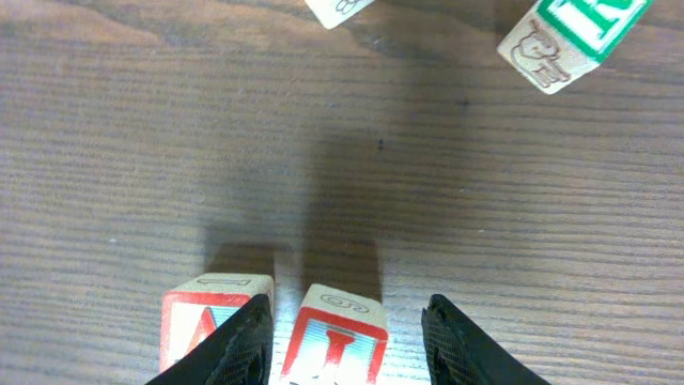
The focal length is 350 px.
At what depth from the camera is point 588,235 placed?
0.456ft

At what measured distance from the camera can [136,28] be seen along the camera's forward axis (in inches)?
5.69

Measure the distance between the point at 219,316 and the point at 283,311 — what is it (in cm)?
3.5

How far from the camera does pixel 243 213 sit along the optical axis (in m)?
0.142

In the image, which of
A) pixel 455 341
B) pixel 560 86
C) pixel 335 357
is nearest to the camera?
pixel 455 341

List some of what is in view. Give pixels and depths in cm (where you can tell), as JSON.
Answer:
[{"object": "cube", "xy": [212, 320]}, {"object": "table", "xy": [320, 139], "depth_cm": 14.2}]

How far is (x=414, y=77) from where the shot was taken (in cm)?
14.2

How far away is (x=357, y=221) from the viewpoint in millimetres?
141

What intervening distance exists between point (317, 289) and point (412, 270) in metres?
0.038

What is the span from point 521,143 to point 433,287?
68 mm

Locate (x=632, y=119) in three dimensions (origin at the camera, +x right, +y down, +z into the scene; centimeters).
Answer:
(11.7, -3.0, 14.0)

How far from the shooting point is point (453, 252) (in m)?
0.140

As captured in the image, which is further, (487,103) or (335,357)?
(487,103)

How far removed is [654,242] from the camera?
0.138 m

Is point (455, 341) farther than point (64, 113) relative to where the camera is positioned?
No

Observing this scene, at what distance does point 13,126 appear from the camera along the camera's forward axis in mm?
145

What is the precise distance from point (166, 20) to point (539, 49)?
0.483ft

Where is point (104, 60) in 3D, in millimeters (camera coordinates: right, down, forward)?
(-101, -56, 145)
